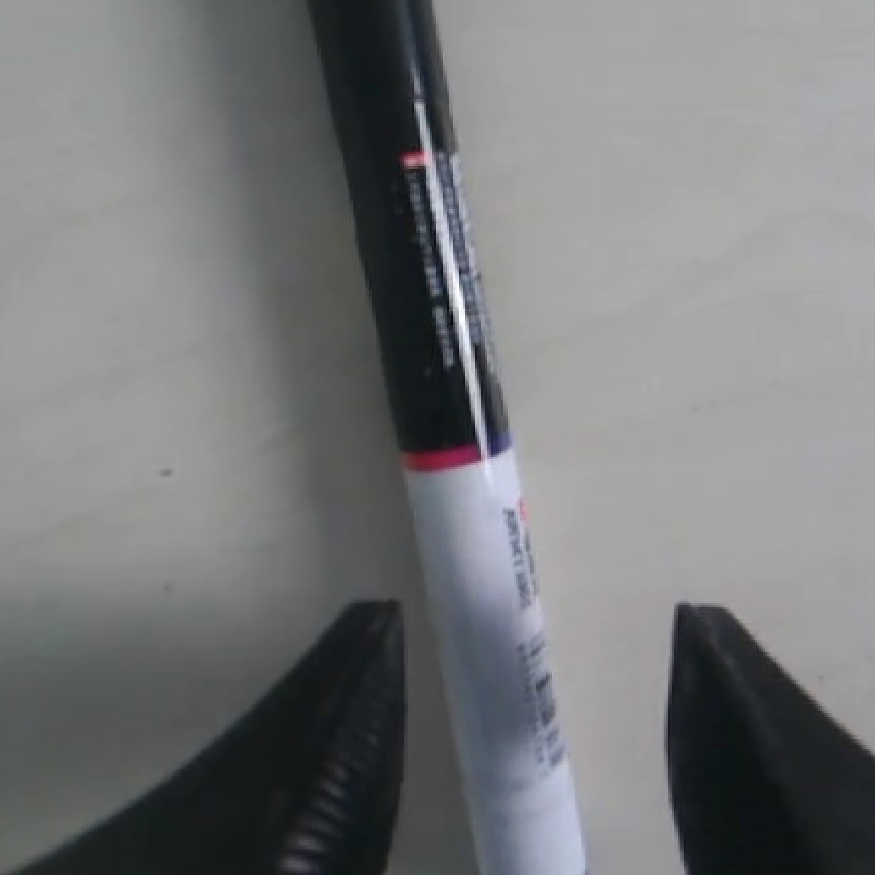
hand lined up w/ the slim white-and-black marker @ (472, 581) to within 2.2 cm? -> Yes.
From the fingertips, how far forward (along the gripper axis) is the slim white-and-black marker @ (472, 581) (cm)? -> 1.2 cm.
